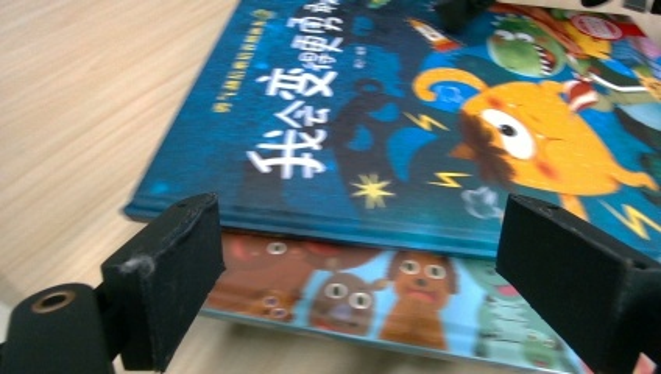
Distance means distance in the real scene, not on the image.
How far does the spot at pixel [134, 306] sit from the spot at pixel [86, 203]?
That's roughly 6.1 in.

what depth is the spot at pixel [86, 203] at
About 7.2 in.

How far back from the lens is the spot at pixel [123, 69]?
That's 9.8 in.

Depth of the spot at pixel [134, 306] from the viewer?
Looks like 2.4 in.

